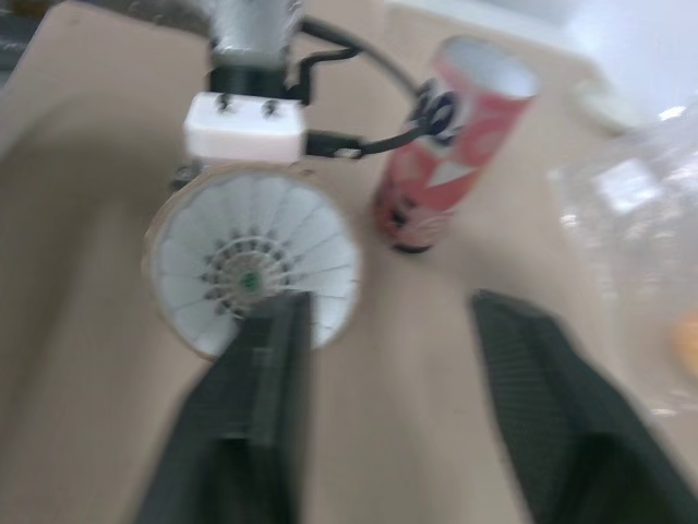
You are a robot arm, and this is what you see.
Operator: Depth reading at the white shuttlecock at <253, 274>? I need it in m. Just the number.
Robot: 0.157
Operator: Distance from camera to point <288, 297>: does it exceed 0.12 m? Write 1 for yes and 0 for no.
Robot: 0
Operator: 0.3 m: is point <314, 252> farther than that from the camera? Write 1 for yes and 0 for no.
Robot: 0
Operator: Please identify which of point <666, 466> and point <181, 221> is nearest the camera.
Robot: point <666, 466>
